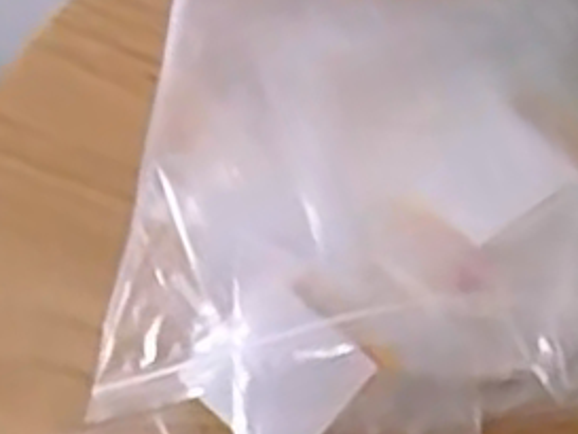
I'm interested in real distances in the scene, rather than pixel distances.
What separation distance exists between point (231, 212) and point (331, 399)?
0.210 feet

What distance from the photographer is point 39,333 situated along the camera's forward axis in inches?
15.95

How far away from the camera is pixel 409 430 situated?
0.379m

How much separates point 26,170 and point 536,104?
6.43 inches

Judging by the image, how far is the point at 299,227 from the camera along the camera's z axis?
391mm

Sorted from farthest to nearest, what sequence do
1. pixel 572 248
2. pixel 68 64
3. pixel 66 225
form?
pixel 68 64
pixel 66 225
pixel 572 248

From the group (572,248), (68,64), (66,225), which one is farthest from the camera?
(68,64)

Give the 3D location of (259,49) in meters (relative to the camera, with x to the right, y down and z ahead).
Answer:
(-0.009, -0.052, 0.425)

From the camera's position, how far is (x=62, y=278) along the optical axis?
1.365 ft

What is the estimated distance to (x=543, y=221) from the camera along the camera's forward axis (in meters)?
0.375

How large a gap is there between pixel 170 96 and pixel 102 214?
0.139ft

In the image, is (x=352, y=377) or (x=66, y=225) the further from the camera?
(x=66, y=225)

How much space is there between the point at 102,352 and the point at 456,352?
0.100 metres

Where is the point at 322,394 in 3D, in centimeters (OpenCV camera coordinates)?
(0.9, 4.8, 37.3)

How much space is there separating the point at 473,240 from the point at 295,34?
94 millimetres

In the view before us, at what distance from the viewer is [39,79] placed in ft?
1.541

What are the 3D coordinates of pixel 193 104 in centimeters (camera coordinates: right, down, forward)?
(-2.9, -3.4, 41.8)

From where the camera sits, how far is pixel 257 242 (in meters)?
0.393

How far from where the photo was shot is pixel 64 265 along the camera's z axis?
418 mm

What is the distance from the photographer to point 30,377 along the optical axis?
0.395m

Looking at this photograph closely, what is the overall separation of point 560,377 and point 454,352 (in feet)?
0.101

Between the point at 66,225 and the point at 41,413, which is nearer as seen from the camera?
the point at 41,413

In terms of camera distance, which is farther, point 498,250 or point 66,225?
point 66,225
